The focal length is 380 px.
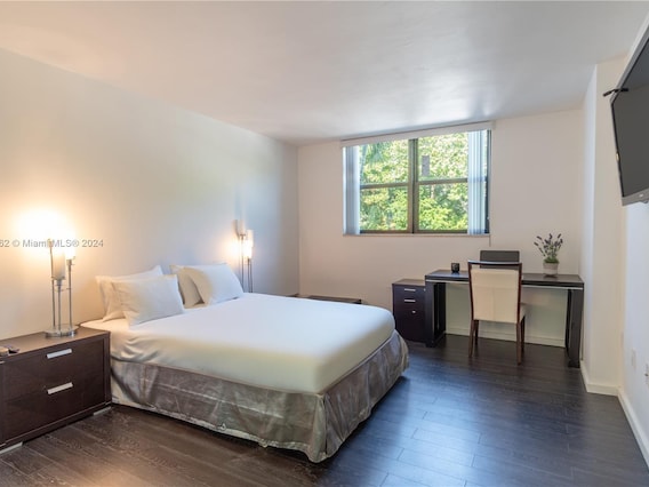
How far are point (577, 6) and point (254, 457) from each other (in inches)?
124

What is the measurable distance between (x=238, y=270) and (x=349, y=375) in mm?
2579

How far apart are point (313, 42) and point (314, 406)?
2269mm

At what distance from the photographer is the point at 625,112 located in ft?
7.31

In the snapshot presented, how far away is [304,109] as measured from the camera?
3922 millimetres

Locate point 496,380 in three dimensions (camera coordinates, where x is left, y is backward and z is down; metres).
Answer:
(-1.48, -3.30, 1.18)

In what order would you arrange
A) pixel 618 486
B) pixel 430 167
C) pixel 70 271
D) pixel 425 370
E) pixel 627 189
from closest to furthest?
pixel 618 486 < pixel 627 189 < pixel 70 271 < pixel 425 370 < pixel 430 167

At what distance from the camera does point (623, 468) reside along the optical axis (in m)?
2.06

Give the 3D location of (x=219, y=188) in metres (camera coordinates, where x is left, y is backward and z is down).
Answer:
(1.21, -4.39, -0.64)

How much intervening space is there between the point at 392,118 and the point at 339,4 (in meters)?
2.32

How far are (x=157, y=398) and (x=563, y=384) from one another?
10.5 feet

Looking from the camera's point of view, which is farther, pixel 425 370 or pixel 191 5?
pixel 425 370

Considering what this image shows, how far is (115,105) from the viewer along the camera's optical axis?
10.8ft

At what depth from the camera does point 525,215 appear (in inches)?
174

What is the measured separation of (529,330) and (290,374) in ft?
10.9

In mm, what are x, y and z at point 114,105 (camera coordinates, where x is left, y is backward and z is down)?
(1820, -3293, -1196)

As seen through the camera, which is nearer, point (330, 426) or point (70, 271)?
point (330, 426)

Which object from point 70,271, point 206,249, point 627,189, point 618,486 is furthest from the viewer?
point 206,249

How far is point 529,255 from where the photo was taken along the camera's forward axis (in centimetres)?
441

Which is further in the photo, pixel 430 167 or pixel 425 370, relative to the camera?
pixel 430 167

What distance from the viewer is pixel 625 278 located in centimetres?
279

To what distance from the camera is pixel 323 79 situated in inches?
124

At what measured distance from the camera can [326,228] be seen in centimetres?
566
